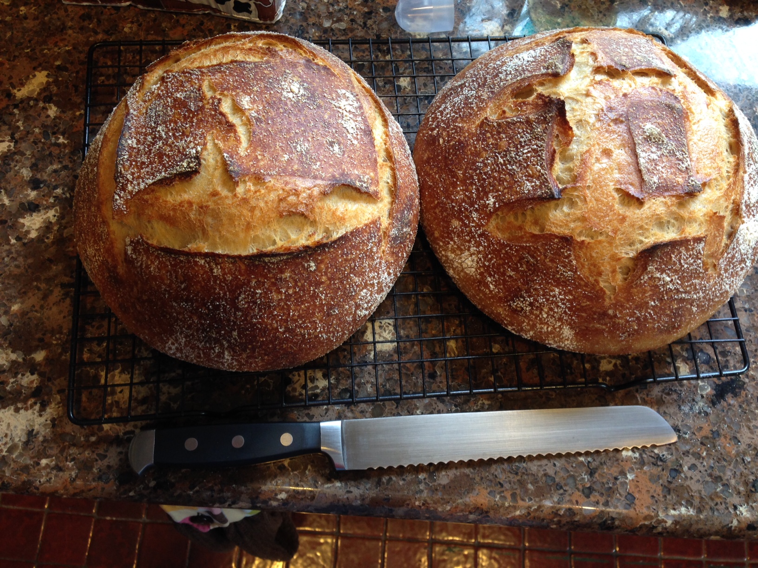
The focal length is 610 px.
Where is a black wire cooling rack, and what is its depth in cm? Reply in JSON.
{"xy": [400, 323], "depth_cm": 41.0}
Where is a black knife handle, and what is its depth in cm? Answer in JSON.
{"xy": [234, 443], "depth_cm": 35.8}
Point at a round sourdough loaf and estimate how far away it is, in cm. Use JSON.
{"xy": [246, 202], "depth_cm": 32.5}
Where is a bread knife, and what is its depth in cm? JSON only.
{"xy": [405, 440], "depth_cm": 37.0}
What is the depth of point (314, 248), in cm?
33.3
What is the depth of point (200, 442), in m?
0.36
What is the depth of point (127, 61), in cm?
45.5
